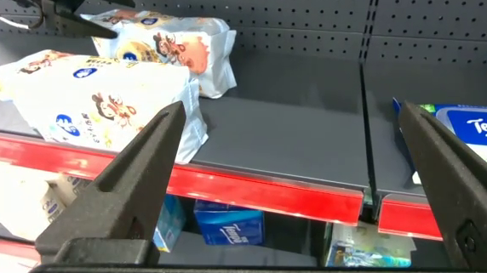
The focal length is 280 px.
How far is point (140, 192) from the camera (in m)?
0.080
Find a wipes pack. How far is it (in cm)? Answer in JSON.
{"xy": [189, 42], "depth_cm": 37.9}
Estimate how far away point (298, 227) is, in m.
0.681
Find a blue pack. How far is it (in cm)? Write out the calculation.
Position in the image: (231, 224)
Endpoints: (197, 222), (262, 222)
Size in pixels = 262 - 197 = 65 px
True size ≈ 13.6 cm
Distance from the camera = focal length · true size / size in pixels = 280 · 13.6 / 65 = 58.6 cm
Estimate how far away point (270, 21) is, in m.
0.507
